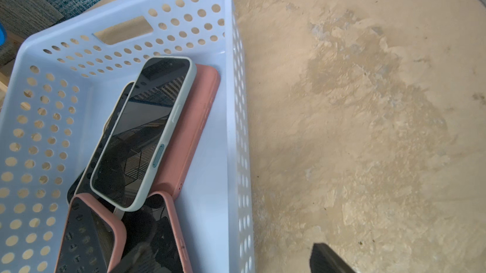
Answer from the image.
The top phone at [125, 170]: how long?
about 15.6 cm
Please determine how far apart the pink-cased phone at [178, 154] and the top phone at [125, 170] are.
about 5.4 cm
